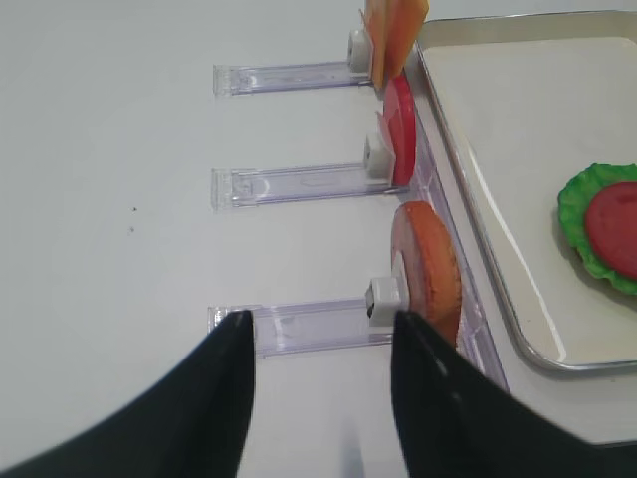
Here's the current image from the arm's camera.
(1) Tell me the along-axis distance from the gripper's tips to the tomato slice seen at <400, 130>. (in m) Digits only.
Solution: 0.244
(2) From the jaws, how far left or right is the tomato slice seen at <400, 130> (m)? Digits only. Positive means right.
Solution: 0.059
